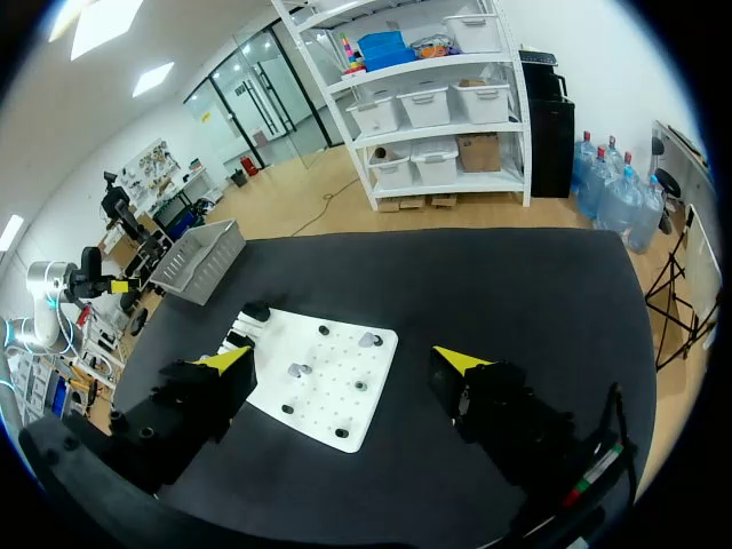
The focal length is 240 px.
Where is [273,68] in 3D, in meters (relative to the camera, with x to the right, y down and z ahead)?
(-1.112, -2.855, 2.454)

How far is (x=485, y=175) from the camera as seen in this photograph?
1.388m

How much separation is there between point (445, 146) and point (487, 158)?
12.18 inches

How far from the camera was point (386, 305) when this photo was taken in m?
0.325

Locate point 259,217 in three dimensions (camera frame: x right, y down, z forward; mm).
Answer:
(-1037, -553, 2545)

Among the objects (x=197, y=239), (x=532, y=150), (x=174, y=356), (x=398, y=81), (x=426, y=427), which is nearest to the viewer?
(x=426, y=427)

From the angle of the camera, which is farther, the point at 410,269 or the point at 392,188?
the point at 392,188

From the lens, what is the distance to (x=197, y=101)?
115.66 inches

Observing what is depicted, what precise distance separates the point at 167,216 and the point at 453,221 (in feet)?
12.904

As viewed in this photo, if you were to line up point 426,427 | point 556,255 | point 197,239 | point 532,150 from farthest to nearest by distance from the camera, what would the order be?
point 532,150
point 197,239
point 556,255
point 426,427

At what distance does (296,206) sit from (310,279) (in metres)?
2.107

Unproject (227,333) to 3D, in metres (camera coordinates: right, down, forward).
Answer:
(-0.238, 0.127, 0.407)

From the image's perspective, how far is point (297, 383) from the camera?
11.26 inches

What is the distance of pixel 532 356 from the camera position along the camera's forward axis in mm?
198

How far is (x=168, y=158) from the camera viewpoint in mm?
2945

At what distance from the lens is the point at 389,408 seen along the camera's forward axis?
23.0 centimetres

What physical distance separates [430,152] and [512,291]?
1368mm

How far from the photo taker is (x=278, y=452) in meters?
0.228

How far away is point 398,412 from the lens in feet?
0.733

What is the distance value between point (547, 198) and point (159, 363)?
7.092 ft

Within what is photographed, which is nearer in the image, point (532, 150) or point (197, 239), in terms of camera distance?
point (197, 239)

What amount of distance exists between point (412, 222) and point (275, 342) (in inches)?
55.52
